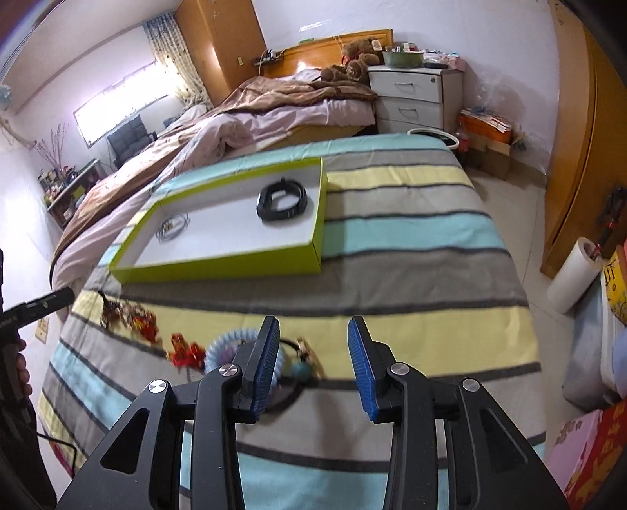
**Question:** Looking at this photo, is the surface at (x=349, y=123) or the lime-green tray located at (x=220, y=270) farther from where the picture was taken?
**Answer:** The surface at (x=349, y=123)

**Question:** So which is further, the surface at (x=116, y=343) or the surface at (x=173, y=378)?
**Answer:** The surface at (x=116, y=343)

**Question:** Compute the depth of the surface at (x=213, y=170) in camera coordinates.
**Answer:** 413 mm

**Question:** dist the surface at (x=349, y=123) to the lime-green tray located at (x=220, y=270)?
**Answer:** 1103 mm

**Question:** Please tell me the depth of the surface at (x=162, y=223) as seen from the camera.
**Answer:** 328 mm

**Question:** The surface at (x=254, y=154) is how far from the camera?
**Answer:** 405 mm

**Question:** From the camera, how far is the surface at (x=157, y=294)?
**Answer:** 224 mm

**Question:** Judging from the image, how far is the surface at (x=213, y=170) from the surface at (x=116, y=343)?
**Answer:** 349 mm

